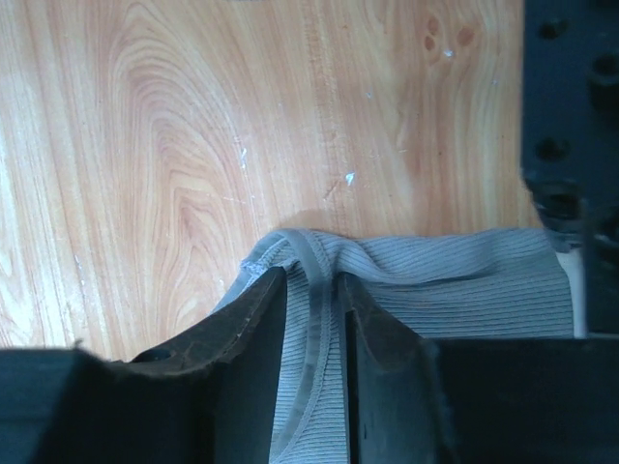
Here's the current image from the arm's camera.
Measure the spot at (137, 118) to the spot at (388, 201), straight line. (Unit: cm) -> 10.0 cm
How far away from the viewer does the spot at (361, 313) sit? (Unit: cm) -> 9.9 cm
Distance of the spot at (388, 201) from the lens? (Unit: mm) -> 144 mm
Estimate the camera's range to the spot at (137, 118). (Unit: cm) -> 16.0 cm
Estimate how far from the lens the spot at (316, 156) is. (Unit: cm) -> 14.7 cm
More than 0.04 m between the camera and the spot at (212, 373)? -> yes
